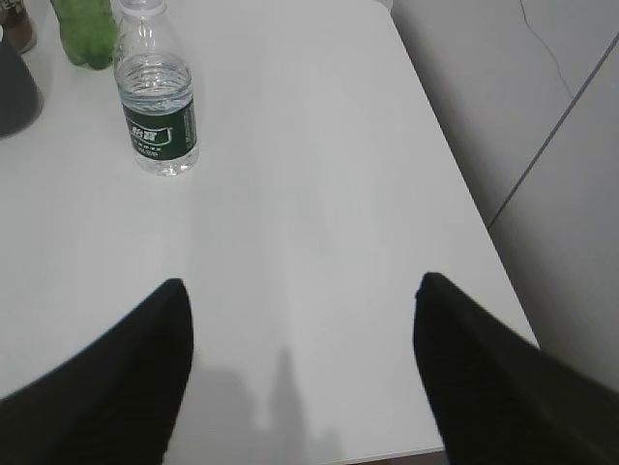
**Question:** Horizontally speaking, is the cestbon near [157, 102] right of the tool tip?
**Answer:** no

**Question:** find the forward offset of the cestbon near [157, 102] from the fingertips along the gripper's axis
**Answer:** 296 mm

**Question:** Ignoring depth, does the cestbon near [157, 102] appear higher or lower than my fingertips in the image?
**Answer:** higher

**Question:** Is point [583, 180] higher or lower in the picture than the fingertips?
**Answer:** higher

